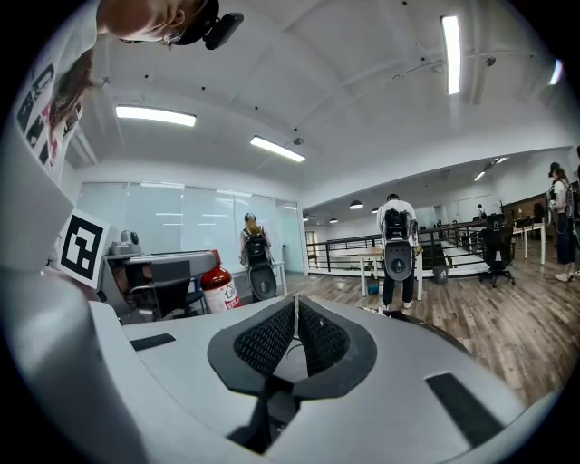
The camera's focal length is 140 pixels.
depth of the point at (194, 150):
2.4 meters
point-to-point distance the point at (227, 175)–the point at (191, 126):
1.3 meters
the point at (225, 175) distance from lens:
2.8 meters
